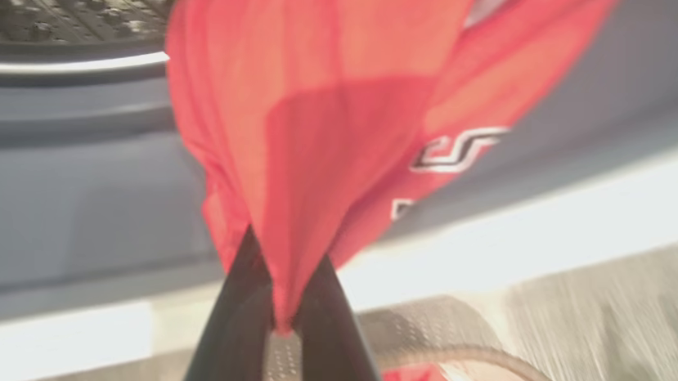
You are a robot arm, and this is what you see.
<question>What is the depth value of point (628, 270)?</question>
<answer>486 mm or so.</answer>
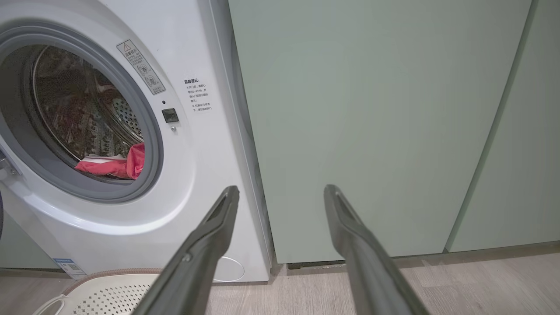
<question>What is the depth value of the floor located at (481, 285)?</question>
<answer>542 mm or so.</answer>
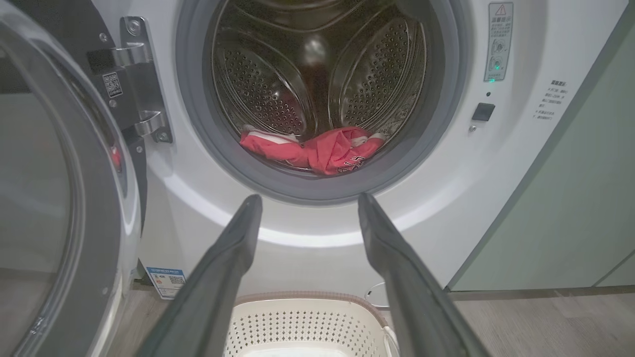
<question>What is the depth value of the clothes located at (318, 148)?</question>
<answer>428 mm or so.</answer>
